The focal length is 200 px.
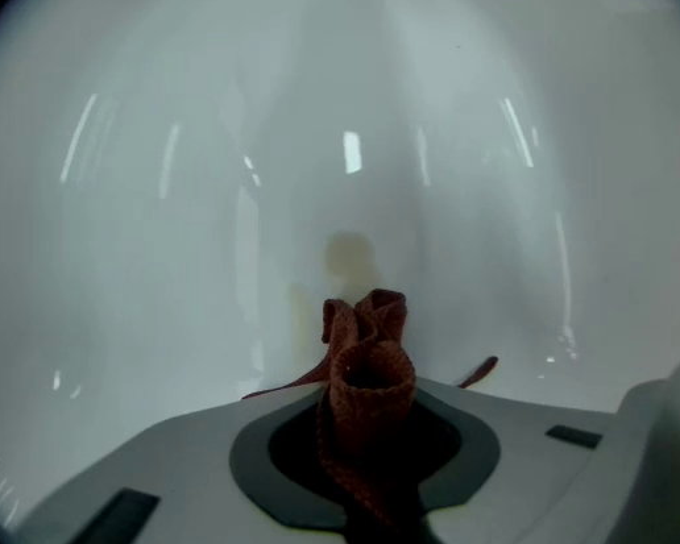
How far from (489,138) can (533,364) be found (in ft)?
0.541

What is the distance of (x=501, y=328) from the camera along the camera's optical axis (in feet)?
0.332

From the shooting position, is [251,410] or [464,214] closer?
[251,410]

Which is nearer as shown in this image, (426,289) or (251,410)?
(251,410)

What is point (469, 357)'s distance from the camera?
10.3cm

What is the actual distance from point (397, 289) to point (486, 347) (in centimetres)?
7.2

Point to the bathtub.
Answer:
[170,208]

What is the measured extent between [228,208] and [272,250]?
0.040 meters

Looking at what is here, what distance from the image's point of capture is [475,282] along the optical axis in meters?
0.103

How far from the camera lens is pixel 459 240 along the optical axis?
0.342 feet

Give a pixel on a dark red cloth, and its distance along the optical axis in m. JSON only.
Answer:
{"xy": [367, 365], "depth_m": 0.088}

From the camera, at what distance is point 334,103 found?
11.0cm

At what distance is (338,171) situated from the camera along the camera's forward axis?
4.34 inches

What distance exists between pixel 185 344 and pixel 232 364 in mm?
38

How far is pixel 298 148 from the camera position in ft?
0.364

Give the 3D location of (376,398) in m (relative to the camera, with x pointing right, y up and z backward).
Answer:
(0.013, -0.047, -0.065)

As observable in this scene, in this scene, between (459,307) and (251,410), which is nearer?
(251,410)

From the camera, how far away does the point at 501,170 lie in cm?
10.2

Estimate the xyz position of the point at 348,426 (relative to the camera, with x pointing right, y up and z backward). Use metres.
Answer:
(0.002, -0.063, -0.069)
